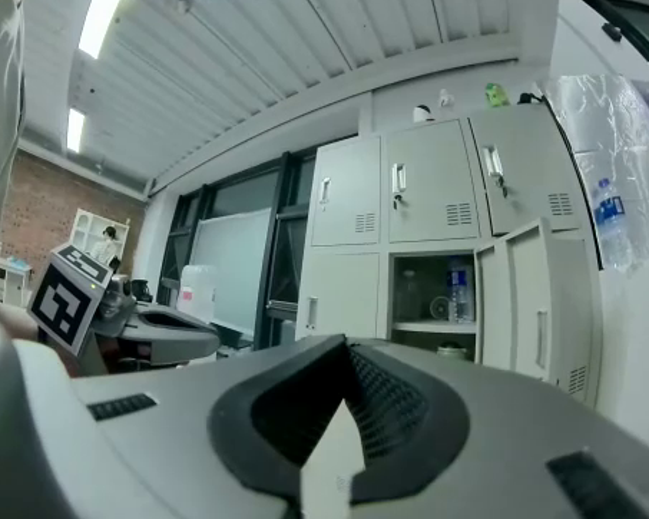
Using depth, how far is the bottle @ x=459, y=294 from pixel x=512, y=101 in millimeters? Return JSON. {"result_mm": 1245}
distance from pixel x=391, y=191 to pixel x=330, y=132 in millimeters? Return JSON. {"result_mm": 1420}
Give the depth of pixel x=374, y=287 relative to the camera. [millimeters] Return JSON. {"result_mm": 633}
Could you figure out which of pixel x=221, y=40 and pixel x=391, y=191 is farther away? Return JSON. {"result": "pixel x=221, y=40"}
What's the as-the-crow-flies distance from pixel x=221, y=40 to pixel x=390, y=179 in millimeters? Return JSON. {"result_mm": 1771}
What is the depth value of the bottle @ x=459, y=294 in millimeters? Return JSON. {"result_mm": 607}
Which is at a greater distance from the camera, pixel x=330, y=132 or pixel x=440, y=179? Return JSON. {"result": "pixel x=330, y=132"}
